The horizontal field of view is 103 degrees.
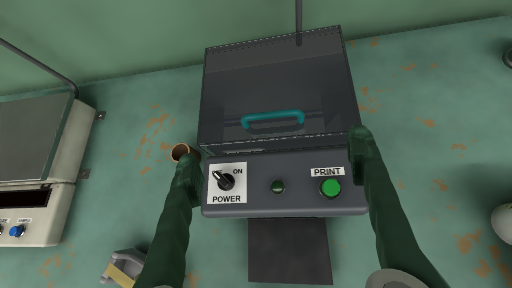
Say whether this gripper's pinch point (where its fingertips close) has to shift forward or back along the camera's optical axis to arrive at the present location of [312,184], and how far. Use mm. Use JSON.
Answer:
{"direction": "forward", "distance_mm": 105}

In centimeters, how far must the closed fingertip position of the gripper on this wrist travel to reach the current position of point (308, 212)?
13.9

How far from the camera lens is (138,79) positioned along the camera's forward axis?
25.31 inches

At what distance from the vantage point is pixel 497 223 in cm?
34.3

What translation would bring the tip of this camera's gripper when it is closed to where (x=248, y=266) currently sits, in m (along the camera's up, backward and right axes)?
(-0.220, -0.208, -0.027)

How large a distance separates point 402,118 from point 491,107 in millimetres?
166

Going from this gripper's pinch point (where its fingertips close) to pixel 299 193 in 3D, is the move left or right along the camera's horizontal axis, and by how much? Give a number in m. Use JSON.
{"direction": "right", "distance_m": 0.047}

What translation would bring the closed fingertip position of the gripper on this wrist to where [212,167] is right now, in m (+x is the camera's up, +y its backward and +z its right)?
(-0.026, -0.142, -0.080)

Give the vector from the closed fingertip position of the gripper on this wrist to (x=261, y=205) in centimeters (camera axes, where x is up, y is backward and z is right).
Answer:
(-7.6, -10.9, -0.5)

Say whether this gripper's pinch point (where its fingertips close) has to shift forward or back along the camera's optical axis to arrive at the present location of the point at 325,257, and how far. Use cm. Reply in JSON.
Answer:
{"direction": "forward", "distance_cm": 18.9}

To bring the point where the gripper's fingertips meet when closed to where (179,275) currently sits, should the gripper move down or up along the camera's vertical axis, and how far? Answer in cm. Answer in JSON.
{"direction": "down", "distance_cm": 5.1}

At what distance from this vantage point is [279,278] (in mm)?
368

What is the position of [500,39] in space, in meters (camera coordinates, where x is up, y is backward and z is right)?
(0.237, -0.463, 0.554)

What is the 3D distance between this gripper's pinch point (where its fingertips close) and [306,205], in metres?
0.134

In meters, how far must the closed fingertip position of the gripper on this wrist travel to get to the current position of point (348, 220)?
0.312

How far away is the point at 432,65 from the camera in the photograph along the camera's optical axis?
47.3cm

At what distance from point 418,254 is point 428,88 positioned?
53.6 centimetres

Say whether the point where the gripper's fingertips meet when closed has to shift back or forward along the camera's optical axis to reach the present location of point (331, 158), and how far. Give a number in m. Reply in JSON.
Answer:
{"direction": "forward", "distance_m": 0.112}

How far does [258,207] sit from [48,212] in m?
0.550

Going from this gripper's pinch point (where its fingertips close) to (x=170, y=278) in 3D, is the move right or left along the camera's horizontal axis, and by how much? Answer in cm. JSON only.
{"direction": "left", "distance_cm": 4.8}
